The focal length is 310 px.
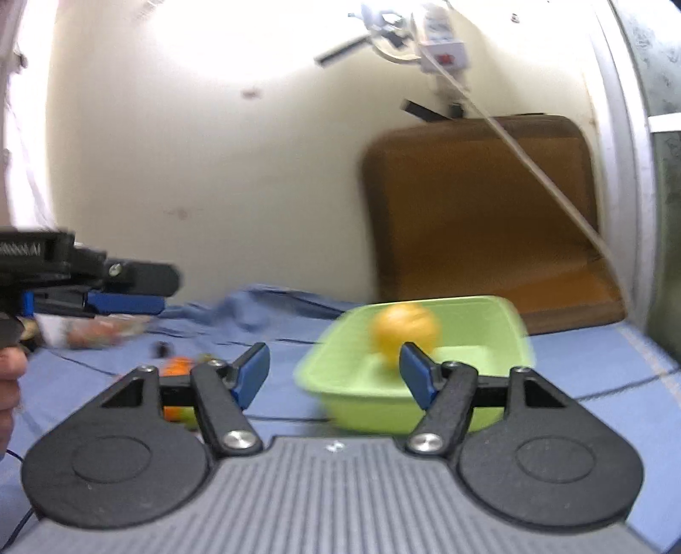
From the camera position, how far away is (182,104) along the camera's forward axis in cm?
48.4

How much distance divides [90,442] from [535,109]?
547mm

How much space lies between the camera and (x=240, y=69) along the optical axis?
1.454 feet

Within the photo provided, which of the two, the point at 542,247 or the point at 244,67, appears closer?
the point at 542,247

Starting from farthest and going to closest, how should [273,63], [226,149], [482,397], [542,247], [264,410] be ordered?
1. [226,149]
2. [273,63]
3. [542,247]
4. [264,410]
5. [482,397]

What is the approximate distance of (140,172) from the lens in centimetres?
54.4

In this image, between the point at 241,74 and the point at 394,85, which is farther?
the point at 241,74

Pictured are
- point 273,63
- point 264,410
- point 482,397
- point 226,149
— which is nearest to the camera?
point 482,397

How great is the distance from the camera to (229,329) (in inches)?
19.87

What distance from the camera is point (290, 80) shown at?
0.433 m

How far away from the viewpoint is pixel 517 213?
0.391 m

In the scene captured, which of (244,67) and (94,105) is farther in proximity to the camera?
(94,105)

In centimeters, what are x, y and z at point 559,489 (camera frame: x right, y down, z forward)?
(3.8, 3.6, 3.3)

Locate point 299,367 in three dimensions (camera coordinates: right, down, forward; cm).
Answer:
(-3.8, 10.8, 35.6)

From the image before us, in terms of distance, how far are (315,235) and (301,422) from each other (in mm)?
309

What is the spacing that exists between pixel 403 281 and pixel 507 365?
24.6 cm

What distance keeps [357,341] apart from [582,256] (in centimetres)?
37.6

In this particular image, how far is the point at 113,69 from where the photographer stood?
49.4 centimetres

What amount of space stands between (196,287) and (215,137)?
11.32 inches

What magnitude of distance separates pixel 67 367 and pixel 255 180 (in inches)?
20.67

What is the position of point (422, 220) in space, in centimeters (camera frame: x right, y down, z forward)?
(12.5, -7.4, 42.9)

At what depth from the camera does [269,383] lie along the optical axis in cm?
33.0

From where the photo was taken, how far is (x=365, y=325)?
34.7 centimetres
